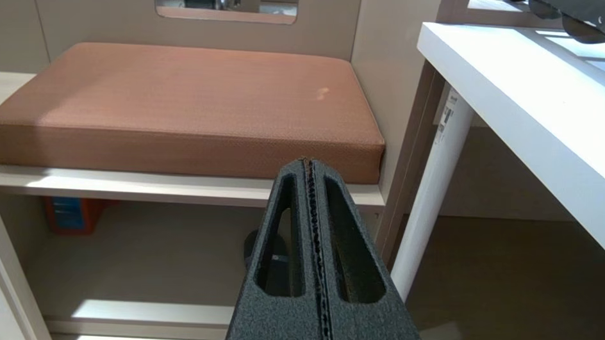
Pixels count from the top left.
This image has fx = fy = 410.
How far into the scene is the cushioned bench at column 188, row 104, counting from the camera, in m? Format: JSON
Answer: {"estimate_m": 0.750}
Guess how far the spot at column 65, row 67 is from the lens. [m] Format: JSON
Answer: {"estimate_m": 0.838}
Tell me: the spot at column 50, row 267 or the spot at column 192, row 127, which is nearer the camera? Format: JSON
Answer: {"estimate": "spot at column 192, row 127"}
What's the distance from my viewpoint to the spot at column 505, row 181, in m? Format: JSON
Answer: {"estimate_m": 1.308}
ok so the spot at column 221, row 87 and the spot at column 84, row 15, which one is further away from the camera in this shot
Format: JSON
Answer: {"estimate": "spot at column 84, row 15"}
